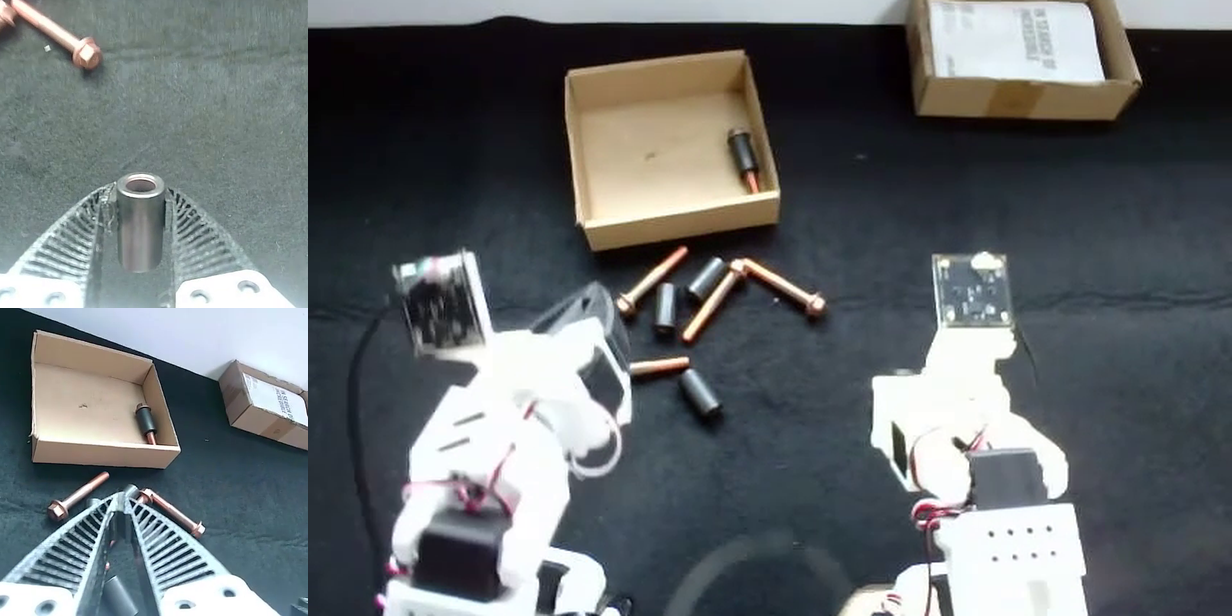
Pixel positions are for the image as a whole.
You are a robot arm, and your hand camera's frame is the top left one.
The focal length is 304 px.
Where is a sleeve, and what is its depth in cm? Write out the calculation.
Position in the image: (140, 234)
Edges: (139, 272), (141, 173)
Size in the image = sqrt((141 - 139)**2 + (272 - 173)**2) = 99 px
Actual size ~ 4.1 cm
Depth = focal length * actual size / size in the image = 304 * 4.1 / 99 = 12.6 cm
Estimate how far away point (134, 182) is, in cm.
12.6
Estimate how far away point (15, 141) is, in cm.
21.0
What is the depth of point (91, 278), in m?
0.084
